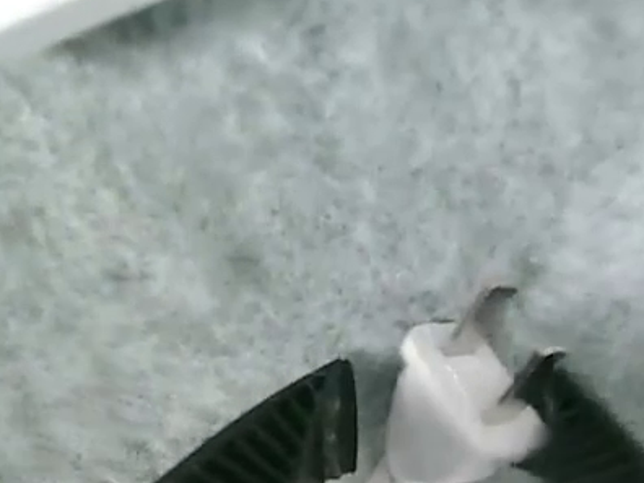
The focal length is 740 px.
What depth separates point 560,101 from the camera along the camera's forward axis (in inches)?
4.04

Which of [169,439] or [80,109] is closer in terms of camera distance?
[80,109]

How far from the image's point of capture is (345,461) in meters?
0.115

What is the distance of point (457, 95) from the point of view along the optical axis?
4.09 inches

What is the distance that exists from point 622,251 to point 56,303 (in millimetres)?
92

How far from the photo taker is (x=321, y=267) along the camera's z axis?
0.118m

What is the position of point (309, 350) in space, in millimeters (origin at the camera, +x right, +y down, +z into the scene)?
(-2, 18, 125)

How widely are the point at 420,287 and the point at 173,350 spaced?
0.044 m

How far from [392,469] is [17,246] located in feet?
0.230

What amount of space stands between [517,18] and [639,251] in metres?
0.041

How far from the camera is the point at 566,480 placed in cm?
9.6

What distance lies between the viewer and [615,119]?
0.337ft

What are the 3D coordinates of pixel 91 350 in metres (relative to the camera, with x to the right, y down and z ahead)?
(-0.039, 0.019, 0.129)

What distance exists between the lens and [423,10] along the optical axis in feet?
0.327

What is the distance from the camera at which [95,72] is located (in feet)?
0.357

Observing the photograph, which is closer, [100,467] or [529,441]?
[529,441]

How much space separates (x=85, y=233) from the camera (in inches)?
4.71

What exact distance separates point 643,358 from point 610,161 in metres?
0.036

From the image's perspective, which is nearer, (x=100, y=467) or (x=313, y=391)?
(x=313, y=391)

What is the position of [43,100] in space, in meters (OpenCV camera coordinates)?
(-0.040, -0.020, 0.111)

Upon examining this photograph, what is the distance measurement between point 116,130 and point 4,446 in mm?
67
